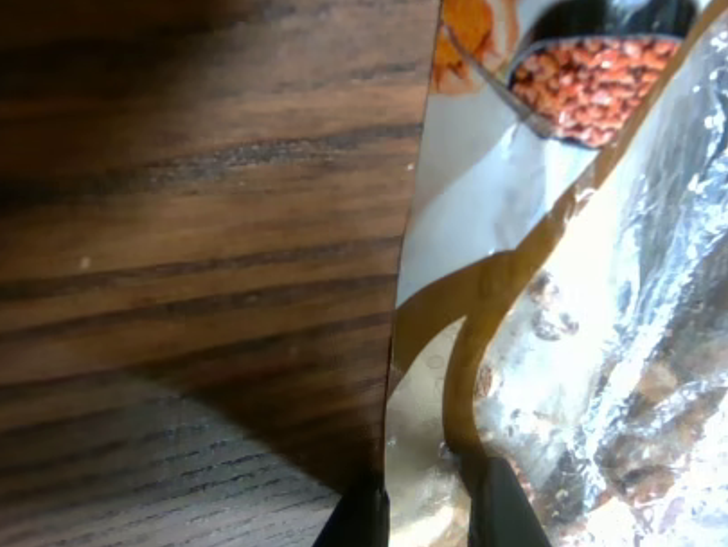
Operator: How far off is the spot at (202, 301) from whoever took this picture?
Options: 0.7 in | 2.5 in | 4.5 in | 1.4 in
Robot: 2.5 in
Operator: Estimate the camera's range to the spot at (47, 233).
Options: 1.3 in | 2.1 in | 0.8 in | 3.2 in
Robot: 2.1 in
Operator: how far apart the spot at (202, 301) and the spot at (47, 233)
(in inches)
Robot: 0.6 in
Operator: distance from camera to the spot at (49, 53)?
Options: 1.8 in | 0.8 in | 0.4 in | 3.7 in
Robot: 1.8 in
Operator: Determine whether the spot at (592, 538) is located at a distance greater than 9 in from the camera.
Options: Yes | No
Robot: No
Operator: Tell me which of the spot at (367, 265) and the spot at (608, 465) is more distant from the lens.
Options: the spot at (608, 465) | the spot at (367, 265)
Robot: the spot at (608, 465)
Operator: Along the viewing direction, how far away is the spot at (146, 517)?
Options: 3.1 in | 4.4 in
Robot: 3.1 in
